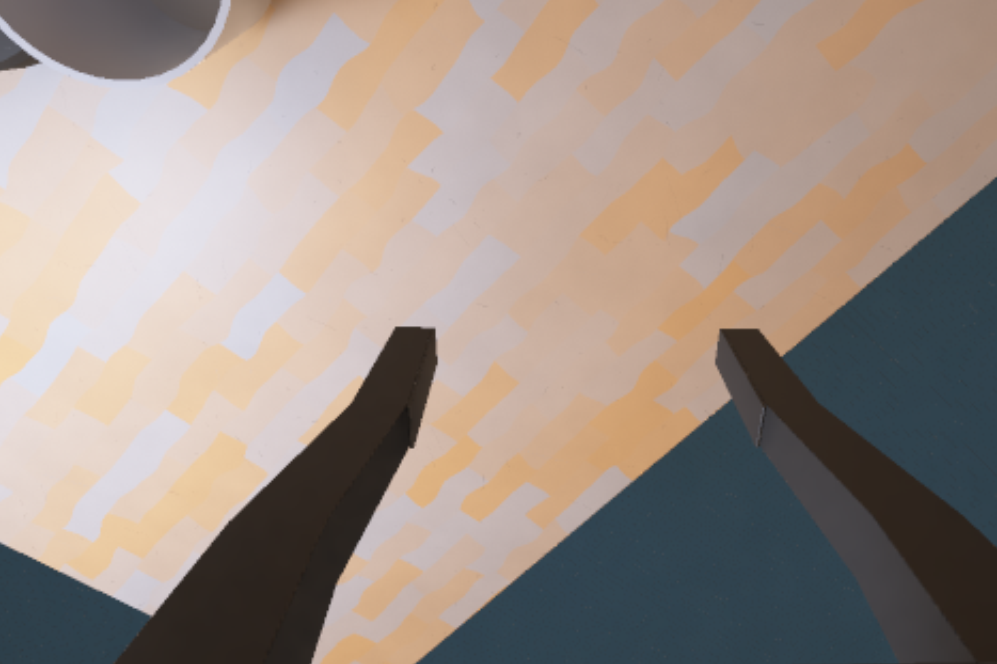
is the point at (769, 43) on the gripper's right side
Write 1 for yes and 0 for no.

1

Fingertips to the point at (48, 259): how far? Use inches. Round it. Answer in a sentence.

The straight-line distance between the gripper tips and the point at (48, 259) is 13 inches.

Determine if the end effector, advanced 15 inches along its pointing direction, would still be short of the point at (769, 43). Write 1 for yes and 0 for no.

0

